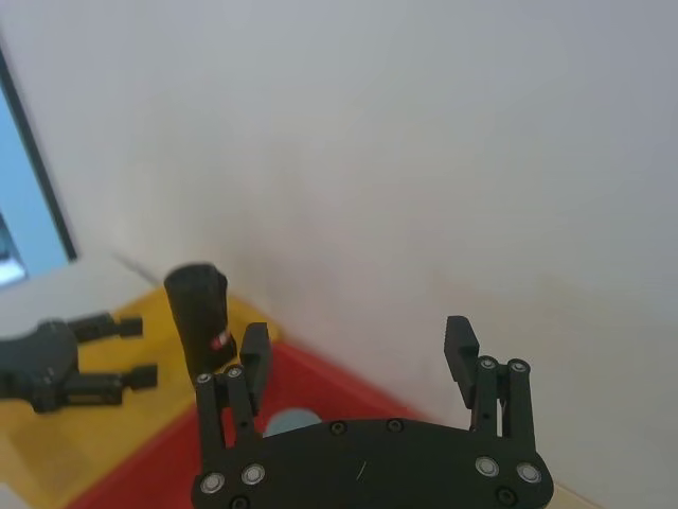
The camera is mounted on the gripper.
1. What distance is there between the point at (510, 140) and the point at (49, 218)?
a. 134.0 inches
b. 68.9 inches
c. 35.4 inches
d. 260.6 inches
c
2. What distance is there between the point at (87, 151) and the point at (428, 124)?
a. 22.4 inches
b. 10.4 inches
a
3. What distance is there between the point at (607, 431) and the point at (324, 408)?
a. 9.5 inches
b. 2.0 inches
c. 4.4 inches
a
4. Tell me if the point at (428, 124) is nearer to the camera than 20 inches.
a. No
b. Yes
b
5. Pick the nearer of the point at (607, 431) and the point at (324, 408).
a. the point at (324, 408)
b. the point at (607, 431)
b
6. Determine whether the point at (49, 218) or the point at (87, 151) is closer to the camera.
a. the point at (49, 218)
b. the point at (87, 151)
b
